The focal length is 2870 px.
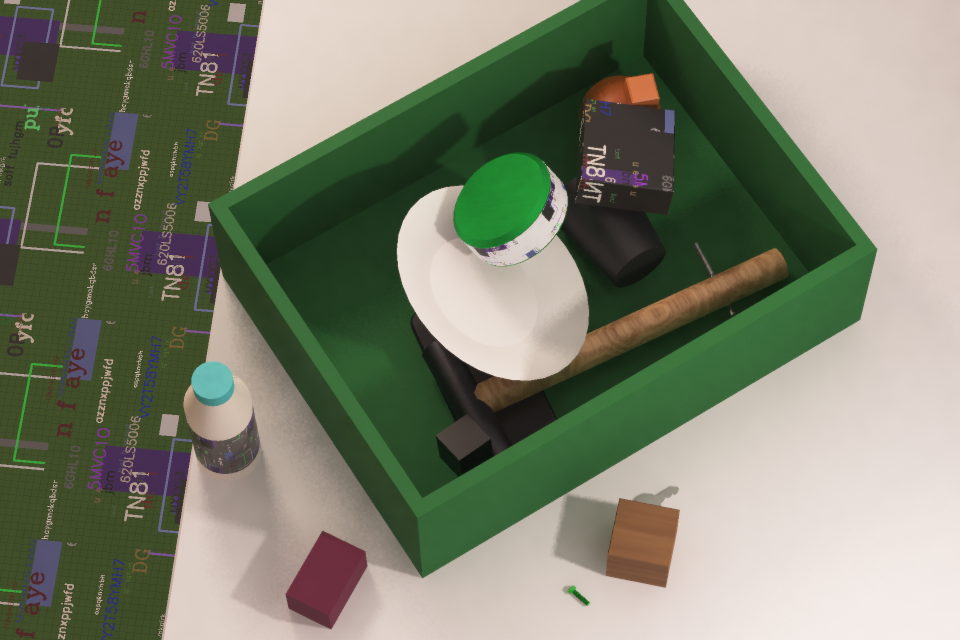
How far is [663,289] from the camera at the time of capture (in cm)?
224.5

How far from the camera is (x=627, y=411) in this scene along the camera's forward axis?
2.105 m

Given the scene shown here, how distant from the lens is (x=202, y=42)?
3.369 m

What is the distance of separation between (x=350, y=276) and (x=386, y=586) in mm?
260

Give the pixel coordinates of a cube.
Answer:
(641, 91)

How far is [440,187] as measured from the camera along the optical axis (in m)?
2.288

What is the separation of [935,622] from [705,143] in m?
0.435

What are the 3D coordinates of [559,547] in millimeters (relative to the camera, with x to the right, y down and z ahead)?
(60, 171, 2155)

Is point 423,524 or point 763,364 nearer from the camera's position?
point 423,524

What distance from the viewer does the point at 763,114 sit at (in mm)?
2178

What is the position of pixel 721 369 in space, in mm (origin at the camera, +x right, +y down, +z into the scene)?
(180, 37, 2147)

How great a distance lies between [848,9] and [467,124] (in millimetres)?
343

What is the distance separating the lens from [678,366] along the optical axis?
2.089m

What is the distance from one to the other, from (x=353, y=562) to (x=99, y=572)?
1.015 m

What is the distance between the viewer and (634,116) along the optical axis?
221.7cm

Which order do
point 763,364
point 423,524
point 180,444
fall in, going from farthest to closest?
point 180,444 > point 763,364 > point 423,524

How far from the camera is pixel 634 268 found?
2212mm

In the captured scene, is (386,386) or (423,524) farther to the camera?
(386,386)
